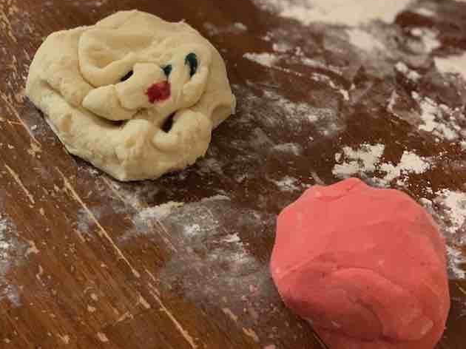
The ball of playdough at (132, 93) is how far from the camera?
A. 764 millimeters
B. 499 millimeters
B.

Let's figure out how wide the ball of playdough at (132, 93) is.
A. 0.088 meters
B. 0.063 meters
A.

